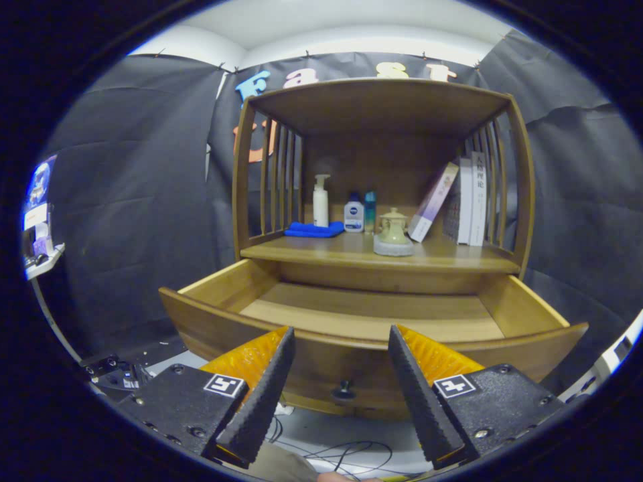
The z-distance from the camera to the point at (506, 177) is 30.7 cm.
The z-distance from the camera to the pulled-out drawer seen at (374, 349) is 13.4 cm.
The z-distance from the camera to the point at (428, 280) is 41.5 cm.
The z-distance from the camera to the point at (206, 169) is 103.5 cm.
The z-distance from the camera to the point at (200, 206) is 101.4 cm.
